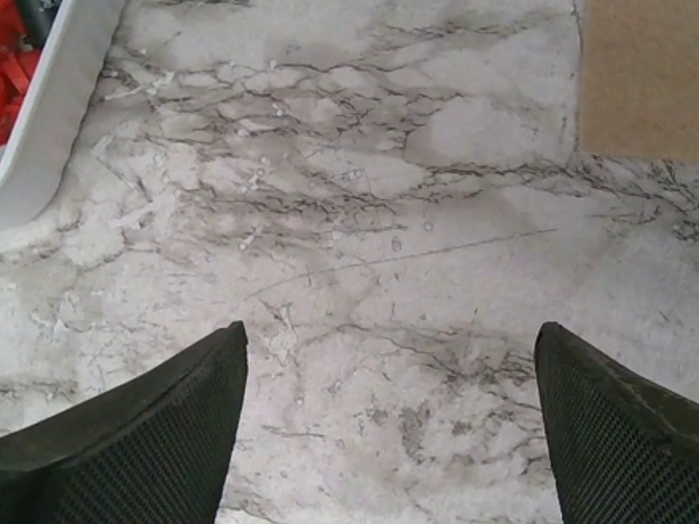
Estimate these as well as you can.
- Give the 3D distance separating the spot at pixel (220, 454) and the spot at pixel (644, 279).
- 297 millimeters
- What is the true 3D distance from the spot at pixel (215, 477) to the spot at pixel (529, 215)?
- 282 millimeters
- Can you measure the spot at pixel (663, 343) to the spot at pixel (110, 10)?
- 389 millimeters
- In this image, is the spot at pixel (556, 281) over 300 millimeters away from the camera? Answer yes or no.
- yes
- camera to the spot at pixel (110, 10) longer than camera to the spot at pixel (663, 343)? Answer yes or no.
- yes
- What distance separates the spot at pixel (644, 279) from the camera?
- 350 millimeters
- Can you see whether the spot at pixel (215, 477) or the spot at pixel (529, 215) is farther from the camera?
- the spot at pixel (529, 215)
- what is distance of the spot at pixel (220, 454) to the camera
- 131 millimeters
